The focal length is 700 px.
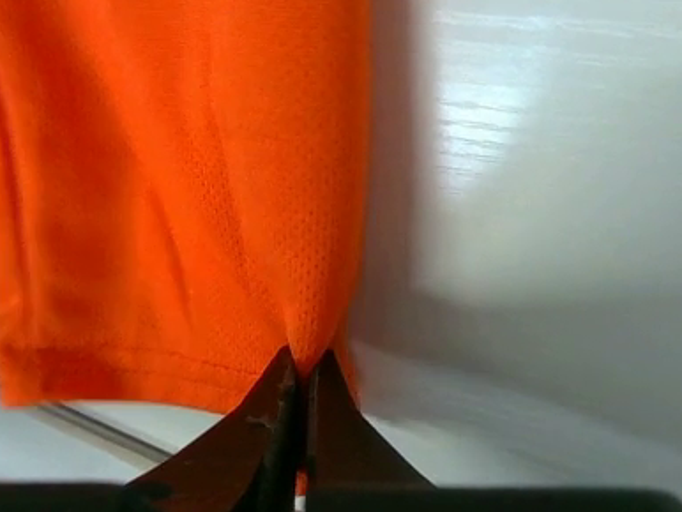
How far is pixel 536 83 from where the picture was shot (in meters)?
0.10

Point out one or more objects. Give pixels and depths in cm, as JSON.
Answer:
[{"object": "orange t-shirt", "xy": [181, 103], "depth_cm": 13.2}]

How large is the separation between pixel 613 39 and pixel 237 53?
5.7 centimetres

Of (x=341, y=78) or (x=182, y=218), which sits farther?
(x=182, y=218)

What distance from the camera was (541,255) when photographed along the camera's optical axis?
12.0cm

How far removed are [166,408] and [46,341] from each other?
0.06 meters

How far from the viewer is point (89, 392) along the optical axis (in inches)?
7.09

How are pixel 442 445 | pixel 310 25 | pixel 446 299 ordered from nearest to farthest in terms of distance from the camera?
pixel 310 25 → pixel 446 299 → pixel 442 445

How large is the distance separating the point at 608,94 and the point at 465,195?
0.03 m

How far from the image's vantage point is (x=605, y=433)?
0.13 meters

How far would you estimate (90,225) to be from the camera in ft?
0.53

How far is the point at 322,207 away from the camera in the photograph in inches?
4.81

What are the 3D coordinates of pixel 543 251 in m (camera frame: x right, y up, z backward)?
(0.035, 0.001, -0.119)

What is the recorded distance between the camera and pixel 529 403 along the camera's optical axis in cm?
13.8

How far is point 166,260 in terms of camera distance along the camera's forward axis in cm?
15.4

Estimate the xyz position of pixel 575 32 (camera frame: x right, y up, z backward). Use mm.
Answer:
(33, 32, -99)

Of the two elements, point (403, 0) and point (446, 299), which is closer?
point (403, 0)

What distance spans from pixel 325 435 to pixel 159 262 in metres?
0.07
